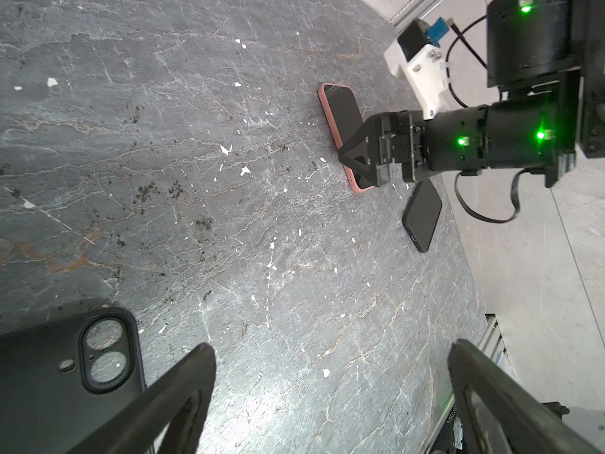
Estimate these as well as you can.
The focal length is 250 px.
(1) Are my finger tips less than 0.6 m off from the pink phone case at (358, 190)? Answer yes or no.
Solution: yes
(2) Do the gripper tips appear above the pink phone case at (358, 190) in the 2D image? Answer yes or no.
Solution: no
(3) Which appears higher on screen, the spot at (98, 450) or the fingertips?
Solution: the fingertips
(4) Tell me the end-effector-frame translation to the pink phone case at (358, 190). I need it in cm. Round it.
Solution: 3 cm to the right; 4 cm down; 27 cm forward
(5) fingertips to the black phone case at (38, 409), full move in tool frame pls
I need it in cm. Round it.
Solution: 15 cm to the left; 5 cm down; 1 cm forward
